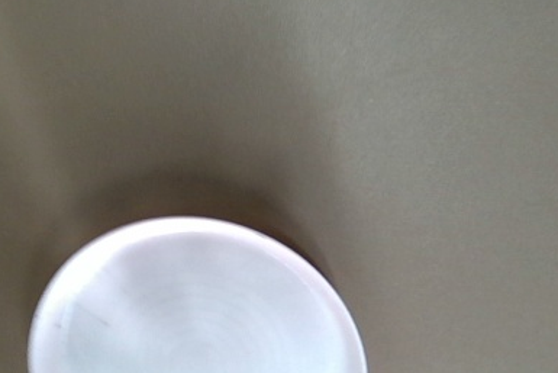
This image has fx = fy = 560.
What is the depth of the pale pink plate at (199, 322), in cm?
30.3
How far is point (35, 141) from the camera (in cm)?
29.8
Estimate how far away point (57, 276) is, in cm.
30.1
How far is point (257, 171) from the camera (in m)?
0.286
